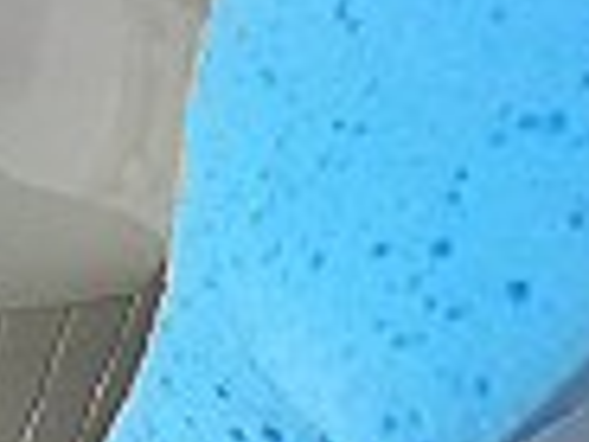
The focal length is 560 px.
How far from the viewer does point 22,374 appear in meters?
0.687

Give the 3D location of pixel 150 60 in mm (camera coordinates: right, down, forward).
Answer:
(-100, -112, 389)

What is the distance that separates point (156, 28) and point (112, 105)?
6.1 centimetres

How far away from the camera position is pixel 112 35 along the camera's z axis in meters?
0.371

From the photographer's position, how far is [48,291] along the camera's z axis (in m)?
0.445

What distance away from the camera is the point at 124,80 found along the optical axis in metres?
0.385

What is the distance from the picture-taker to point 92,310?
69.8 centimetres

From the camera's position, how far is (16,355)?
666 mm

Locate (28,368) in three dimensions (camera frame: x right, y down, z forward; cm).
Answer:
(-33.1, 18.4, 68.7)

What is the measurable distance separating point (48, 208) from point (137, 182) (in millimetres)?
66

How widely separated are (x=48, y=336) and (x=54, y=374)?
0.071 metres

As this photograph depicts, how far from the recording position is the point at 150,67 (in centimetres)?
39.1

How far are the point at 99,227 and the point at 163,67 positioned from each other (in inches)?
5.14

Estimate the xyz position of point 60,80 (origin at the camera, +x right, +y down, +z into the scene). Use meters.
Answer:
(-0.152, -0.092, 0.363)

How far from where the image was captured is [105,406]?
0.804 m

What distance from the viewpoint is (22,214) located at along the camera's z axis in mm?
389

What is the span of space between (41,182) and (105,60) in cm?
9.5

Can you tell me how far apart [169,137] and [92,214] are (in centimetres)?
8.2
